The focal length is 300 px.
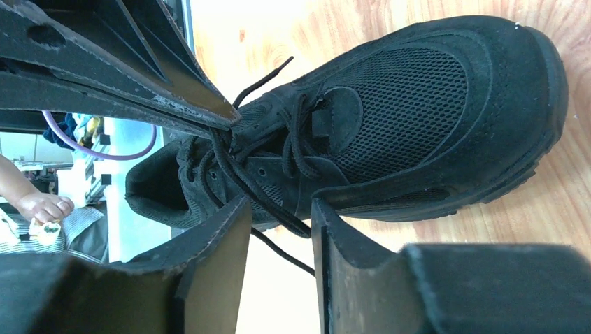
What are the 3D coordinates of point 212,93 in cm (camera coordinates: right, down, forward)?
(-4.2, -3.7, 15.0)

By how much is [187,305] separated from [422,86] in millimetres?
107

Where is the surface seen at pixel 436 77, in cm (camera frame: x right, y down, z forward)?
(5.3, -3.3, 11.2)

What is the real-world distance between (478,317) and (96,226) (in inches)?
44.08

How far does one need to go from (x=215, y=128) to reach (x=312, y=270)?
0.142 meters

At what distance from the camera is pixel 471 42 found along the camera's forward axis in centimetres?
10.7

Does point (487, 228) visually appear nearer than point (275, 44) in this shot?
Yes

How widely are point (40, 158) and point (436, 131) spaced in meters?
4.166

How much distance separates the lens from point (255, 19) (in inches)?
12.29

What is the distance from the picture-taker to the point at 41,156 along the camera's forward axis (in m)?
3.200

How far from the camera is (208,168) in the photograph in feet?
0.544

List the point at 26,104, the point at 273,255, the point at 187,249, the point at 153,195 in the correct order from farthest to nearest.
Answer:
the point at 273,255
the point at 153,195
the point at 26,104
the point at 187,249

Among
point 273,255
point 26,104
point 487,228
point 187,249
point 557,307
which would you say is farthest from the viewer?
point 273,255

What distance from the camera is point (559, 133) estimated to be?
103 millimetres

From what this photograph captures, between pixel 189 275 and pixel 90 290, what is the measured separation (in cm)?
2.7

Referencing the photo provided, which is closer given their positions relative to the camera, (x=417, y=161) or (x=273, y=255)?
(x=417, y=161)

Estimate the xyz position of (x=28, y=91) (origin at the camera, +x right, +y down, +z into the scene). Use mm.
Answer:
(-96, -27, 106)

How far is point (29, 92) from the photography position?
10.6cm

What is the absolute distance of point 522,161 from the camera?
106 millimetres

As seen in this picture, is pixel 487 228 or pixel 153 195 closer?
pixel 487 228

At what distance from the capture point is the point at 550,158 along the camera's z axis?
13.6cm

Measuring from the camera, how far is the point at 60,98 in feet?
0.368

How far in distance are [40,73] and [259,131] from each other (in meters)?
0.094
